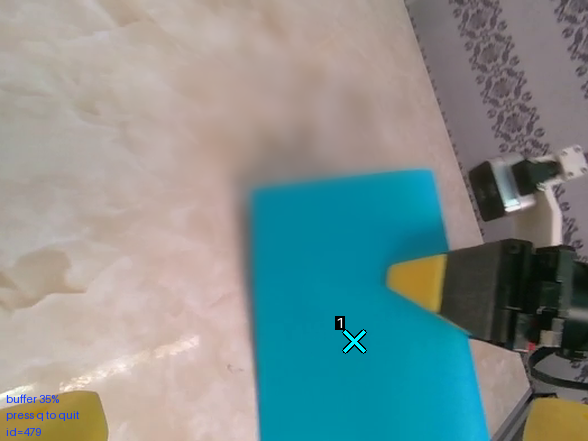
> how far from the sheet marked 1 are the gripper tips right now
18.8 centimeters
